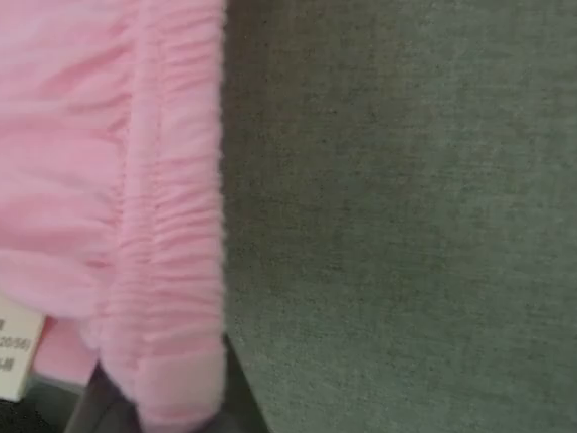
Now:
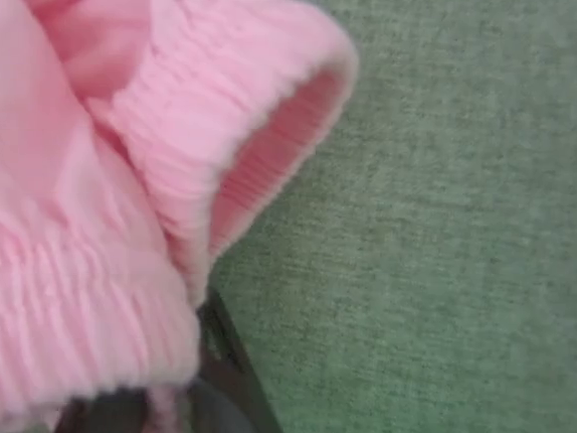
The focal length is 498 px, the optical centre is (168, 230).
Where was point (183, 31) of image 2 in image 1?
moved
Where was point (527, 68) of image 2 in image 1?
out of view
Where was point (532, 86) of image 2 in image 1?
out of view
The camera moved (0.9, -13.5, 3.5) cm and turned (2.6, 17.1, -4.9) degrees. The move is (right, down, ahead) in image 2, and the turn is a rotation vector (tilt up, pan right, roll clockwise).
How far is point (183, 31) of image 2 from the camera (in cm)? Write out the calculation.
In image 1: it moved, so can't triangulate
Estimated depth ≈ 7.4 cm
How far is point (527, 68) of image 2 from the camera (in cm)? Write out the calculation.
In image 1: out of view, so can't triangulate
Estimated depth ≈ 9.8 cm
